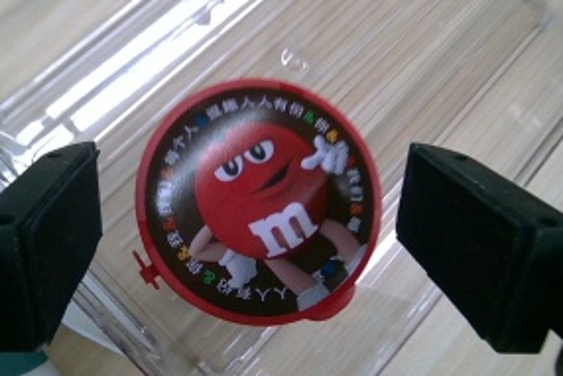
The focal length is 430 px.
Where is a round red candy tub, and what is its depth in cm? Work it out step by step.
Pixel: (256, 203)
Endpoints: (257, 79), (257, 323)
Apparent span = 323 - 79 = 244 px
Real span ≈ 5.7 cm
Distance = focal length · real span / apparent span = 430 · 5.7 / 244 = 10.0 cm
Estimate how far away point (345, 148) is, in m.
0.099
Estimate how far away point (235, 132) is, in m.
0.095
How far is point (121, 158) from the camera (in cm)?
18.9
